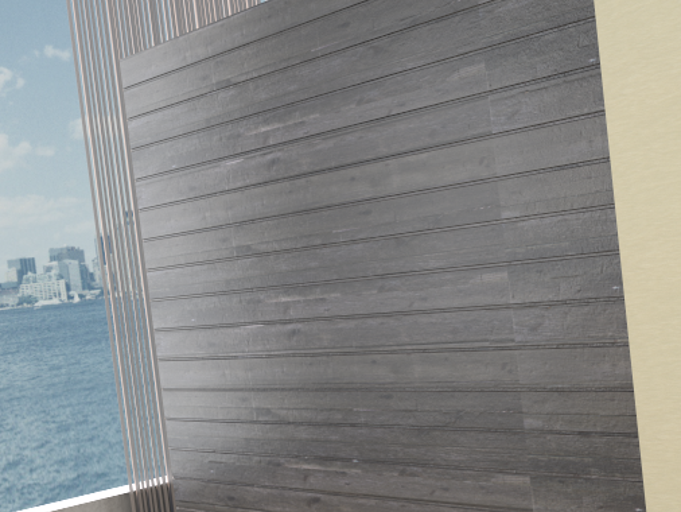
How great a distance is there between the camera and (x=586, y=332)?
3.34 m

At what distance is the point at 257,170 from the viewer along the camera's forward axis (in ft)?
14.5

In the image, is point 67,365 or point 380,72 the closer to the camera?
point 380,72

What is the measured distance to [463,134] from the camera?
11.9 feet

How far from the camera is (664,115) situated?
2.10 metres

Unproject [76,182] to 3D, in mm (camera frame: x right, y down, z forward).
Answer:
(-7368, -2025, 33611)

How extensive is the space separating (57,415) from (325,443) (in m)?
30.3

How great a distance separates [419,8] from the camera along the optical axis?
3732mm

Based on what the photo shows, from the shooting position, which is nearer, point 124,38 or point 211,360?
point 211,360

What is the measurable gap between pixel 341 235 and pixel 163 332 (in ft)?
4.01

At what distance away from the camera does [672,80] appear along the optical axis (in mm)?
2077

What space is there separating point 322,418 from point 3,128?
3072 cm

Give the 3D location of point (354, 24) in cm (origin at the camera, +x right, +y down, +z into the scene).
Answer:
(5, -75, 396)

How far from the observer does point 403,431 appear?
155 inches

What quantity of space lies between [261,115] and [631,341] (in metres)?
2.43

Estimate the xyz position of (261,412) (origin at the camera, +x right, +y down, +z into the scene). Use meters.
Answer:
(-0.30, 0.60, 4.52)

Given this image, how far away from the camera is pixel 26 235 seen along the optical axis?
3329cm

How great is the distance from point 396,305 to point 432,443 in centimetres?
47

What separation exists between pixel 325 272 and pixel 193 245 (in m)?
0.80

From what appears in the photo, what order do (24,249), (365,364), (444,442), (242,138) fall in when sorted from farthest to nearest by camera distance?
1. (24,249)
2. (242,138)
3. (365,364)
4. (444,442)

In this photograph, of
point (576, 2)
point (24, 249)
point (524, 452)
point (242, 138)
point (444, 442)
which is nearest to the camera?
point (576, 2)

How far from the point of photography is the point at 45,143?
3347 cm

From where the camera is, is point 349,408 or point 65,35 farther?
point 65,35
